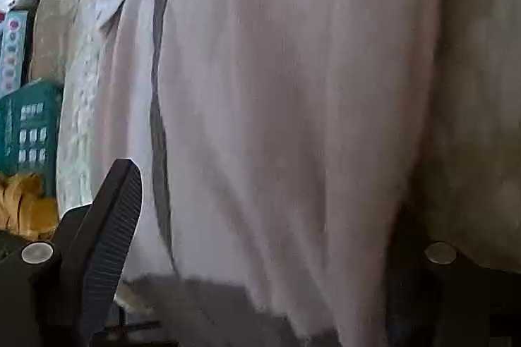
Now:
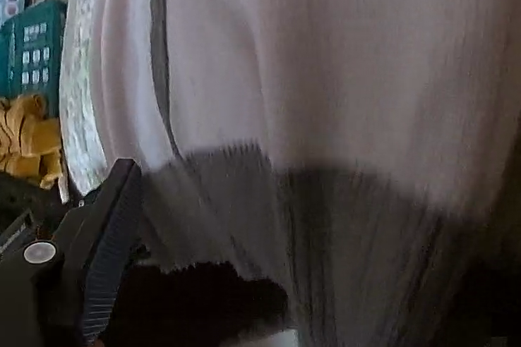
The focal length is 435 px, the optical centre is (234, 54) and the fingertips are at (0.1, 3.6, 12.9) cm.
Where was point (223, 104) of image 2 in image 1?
[220, 247]
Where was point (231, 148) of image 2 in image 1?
[225, 284]
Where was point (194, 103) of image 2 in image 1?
[192, 240]
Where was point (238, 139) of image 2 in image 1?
[230, 279]
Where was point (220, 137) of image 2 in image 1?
[215, 273]
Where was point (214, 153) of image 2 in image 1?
[209, 284]
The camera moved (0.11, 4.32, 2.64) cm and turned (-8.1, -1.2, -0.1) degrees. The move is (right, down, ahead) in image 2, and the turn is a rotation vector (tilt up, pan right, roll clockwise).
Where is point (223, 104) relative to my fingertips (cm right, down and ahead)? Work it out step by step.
Same point in image 1: (220, 247)
Lens distortion: too large to triangulate
Depth by eye: about 17.0 cm
Right of the camera = (x - centre x) * depth / focal length = (223 - 234) * 17.0 / 435 = -0.4 cm
Down from the camera = (y - centre y) * depth / focal length = (104 - 54) * 17.0 / 435 = 2.0 cm
Offset = (right, down, depth) - fingertips = (-0.4, 2.0, 17.0) - (0.1, 3.6, 12.9) = (-0.5, -1.6, 4.1) cm
Between the fingers? no
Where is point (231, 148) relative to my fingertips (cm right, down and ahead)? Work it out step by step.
Same point in image 1: (225, 284)
Lens distortion: too large to triangulate
Depth by eye: about 16.7 cm
Right of the camera = (x - centre x) * depth / focal length = (231 - 234) * 16.7 / 435 = -0.1 cm
Down from the camera = (y - centre y) * depth / focal length = (148 - 54) * 16.7 / 435 = 3.6 cm
Offset = (right, down, depth) - fingertips = (-0.1, 3.6, 16.7) - (0.1, 3.6, 12.9) = (-0.2, 0.0, 3.8) cm
Between the fingers? no
